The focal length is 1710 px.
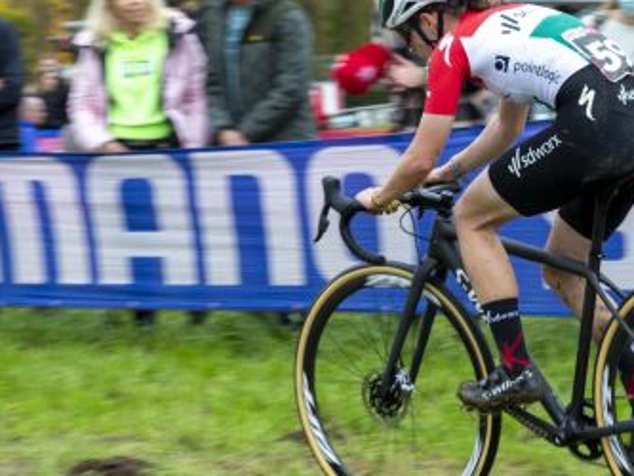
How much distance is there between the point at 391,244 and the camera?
28.6 ft

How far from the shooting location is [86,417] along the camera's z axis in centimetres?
791

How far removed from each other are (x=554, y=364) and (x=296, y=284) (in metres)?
1.56

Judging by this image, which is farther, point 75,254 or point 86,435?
point 75,254

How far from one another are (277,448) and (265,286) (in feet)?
6.35

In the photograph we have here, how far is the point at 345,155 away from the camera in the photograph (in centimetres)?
874

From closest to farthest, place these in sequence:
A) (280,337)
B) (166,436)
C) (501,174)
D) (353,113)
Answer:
(501,174) < (166,436) < (280,337) < (353,113)

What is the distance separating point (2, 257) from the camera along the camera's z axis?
9693 mm

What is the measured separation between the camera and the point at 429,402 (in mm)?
6404

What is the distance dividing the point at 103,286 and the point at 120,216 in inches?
15.9

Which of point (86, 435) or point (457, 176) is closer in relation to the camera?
point (457, 176)

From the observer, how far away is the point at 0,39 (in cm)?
1019

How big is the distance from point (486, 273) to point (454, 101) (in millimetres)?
602

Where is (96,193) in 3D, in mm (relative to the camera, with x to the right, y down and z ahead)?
(-1216, -246, 9452)

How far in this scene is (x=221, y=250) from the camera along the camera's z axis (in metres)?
9.18

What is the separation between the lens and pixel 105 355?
359 inches

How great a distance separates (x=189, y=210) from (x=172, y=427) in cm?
191

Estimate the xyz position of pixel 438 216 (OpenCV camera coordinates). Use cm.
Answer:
(43, -8, 604)

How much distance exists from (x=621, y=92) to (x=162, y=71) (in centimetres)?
448

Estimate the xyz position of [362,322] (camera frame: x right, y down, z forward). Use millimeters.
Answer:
(168, 312, 6273)

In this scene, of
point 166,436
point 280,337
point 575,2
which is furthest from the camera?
point 575,2

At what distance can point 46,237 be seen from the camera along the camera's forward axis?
9584 millimetres

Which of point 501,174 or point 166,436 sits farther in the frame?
point 166,436
